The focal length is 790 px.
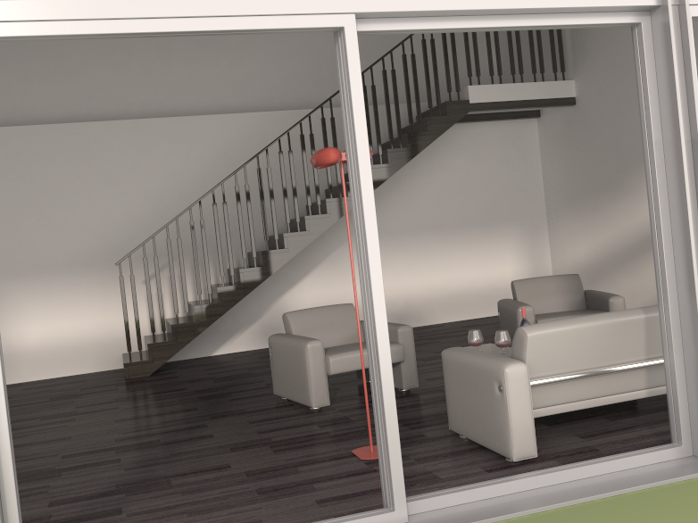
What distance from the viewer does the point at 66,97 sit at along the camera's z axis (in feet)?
33.9

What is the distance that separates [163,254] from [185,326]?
1299mm

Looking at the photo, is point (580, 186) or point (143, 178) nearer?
point (143, 178)

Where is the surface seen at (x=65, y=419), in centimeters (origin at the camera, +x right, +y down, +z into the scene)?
(-240, 134, 666)

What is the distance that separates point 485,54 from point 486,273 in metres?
3.50

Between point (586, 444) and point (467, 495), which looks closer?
point (467, 495)

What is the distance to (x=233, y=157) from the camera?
32.7 ft

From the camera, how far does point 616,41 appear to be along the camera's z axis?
9.32 m

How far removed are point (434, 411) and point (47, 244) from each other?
5.76 meters

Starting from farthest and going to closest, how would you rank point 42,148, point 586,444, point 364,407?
point 42,148
point 364,407
point 586,444

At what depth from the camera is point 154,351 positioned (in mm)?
8716

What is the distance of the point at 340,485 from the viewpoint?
4100 millimetres

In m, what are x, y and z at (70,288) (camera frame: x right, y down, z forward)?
(-3.33, 0.32, 9.40)

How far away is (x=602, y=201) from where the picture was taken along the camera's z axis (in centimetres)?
992

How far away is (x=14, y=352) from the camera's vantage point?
30.2 feet

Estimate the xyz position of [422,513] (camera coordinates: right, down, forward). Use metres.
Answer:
(0.33, 1.12, 3.52)

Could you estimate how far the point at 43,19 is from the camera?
3004 mm

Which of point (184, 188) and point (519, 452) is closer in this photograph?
point (519, 452)

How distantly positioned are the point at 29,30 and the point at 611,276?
8312 millimetres

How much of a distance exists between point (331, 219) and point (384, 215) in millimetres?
1407

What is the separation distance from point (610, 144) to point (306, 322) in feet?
16.5

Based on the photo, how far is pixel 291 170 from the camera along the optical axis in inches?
361

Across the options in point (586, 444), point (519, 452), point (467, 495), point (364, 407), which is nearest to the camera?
point (467, 495)
